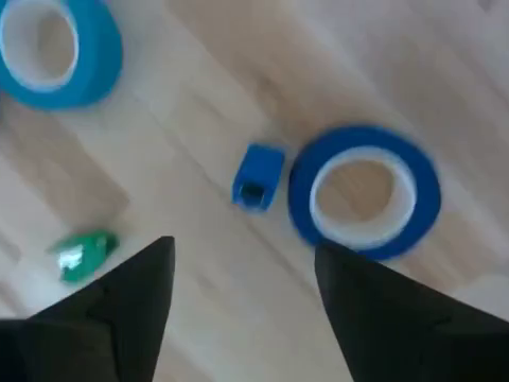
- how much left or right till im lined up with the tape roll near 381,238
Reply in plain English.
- Should be 61 mm to the right.
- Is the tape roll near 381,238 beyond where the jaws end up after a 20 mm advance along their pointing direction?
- yes
